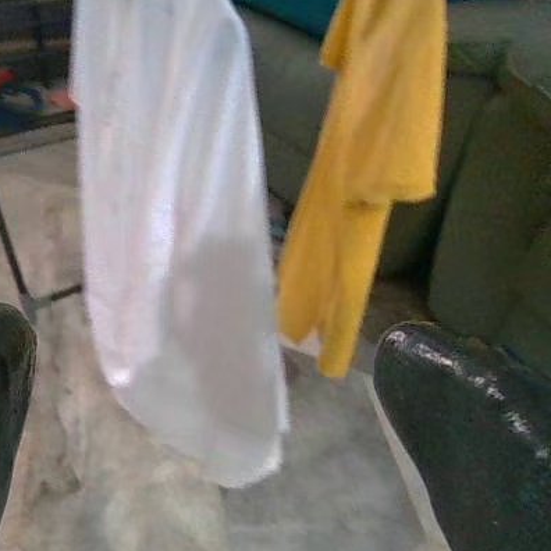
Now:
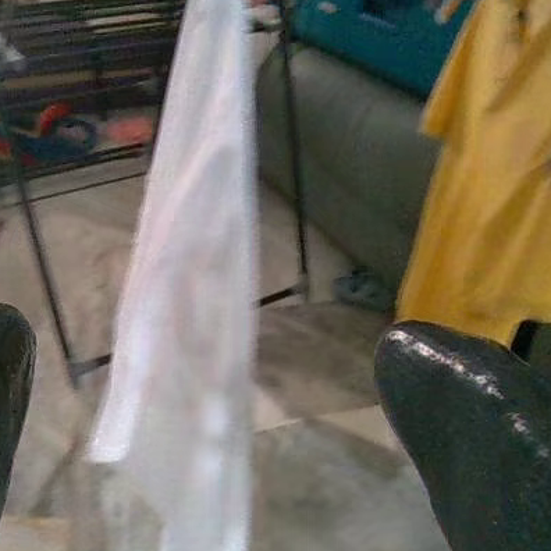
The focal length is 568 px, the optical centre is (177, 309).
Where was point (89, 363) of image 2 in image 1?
[43, 300]
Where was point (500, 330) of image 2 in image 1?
[386, 218]
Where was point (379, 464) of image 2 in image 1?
[308, 369]
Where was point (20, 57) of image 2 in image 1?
out of view
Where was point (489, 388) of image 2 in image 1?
on the gripper
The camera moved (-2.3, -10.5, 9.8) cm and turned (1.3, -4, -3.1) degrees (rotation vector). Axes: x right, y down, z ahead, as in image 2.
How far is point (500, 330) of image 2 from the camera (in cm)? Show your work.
In image 1: (386, 218)
Lens distortion: small
With the camera's turn undone = (386, 218) rotated by (-1.3, 4, 3.1) degrees = (436, 242)
Disparity in y = 242 − 330 = -88 px
Pixels from centre = 242 − 309 = -67 px
Depth = (focal length × move down − pixels from centre × move ahead) ÷ disparity = (568 × (-10.5) − (-67) × 9.8) ÷ (-88) = (-5964 − (-656.6)) ÷ (-88) = -5307.4 ÷ (-88) = 60.3 cm
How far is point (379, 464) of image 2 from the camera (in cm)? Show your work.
In image 1: (308, 369)
Lens distortion: small
With the camera's turn undone = (308, 369) rotated by (-1.3, 4, 3.1) degrees = (347, 392)
Disparity in y = 392 − 464 = -72 px
Pixels from centre = 392 − 309 = 83 px
Depth = (focal length × move down − pixels from centre × move ahead) ÷ disparity = (568 × (-10.5) − 83 × 9.8) ÷ (-72) = (-5964 − 813.4) ÷ (-72) = -6777.4 ÷ (-72) = 94.1 cm
